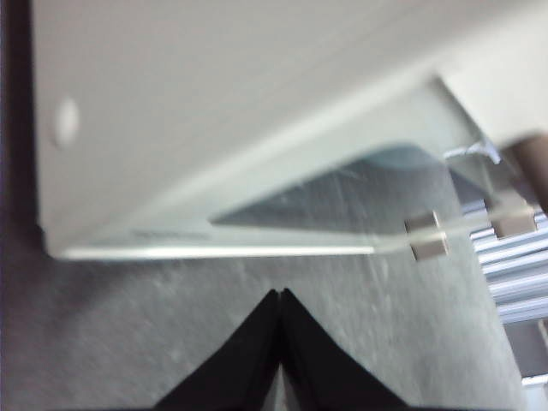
1. Which of the two, the point at (x=106, y=110) or the point at (x=25, y=30), is further from the camera?
The point at (x=25, y=30).
2. Tell me how far it is between the point at (x=298, y=148) and the point at (x=473, y=161).
8.7 cm.
3. Which is farther out, the point at (x=479, y=56) or the point at (x=473, y=161)?
The point at (x=473, y=161).
4. Estimate the distance from the camera to the point at (x=165, y=177).
11.3 cm.
5. Depth to the point at (x=298, y=148), please.
10.4 cm.
6. Give the 3D distance separating the point at (x=25, y=30) and the point at (x=123, y=62).
13.3 cm.
7. Distance, the point at (x=106, y=110) to the point at (x=165, y=177)?
3.9 cm.
